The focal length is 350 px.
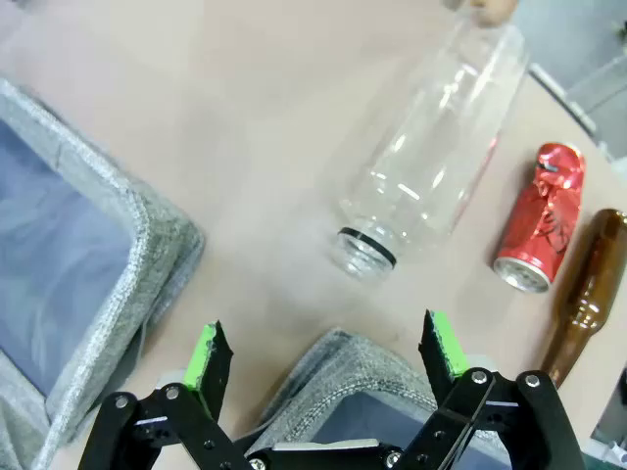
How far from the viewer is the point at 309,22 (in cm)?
27.4

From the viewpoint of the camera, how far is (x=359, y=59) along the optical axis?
27.5 cm

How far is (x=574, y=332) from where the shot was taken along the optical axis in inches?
9.38

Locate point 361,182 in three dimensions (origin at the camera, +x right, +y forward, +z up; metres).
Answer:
(0.036, 0.260, 0.044)

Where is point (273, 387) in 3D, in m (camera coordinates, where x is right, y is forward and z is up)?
(-0.028, 0.240, -0.105)

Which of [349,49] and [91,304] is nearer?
[91,304]

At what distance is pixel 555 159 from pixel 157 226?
0.301 m

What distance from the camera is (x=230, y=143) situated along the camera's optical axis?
0.837ft

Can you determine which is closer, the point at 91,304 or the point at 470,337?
the point at 91,304

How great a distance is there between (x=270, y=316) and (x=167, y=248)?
9.9cm

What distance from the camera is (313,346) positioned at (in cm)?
24.5

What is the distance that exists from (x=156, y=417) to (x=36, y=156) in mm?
266

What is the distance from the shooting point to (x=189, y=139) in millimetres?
252

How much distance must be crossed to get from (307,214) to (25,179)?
242 mm

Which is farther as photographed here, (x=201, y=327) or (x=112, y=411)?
(x=201, y=327)

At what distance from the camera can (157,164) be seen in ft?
0.810

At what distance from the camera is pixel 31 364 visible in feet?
0.698

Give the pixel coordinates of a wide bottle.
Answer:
[431, 166]
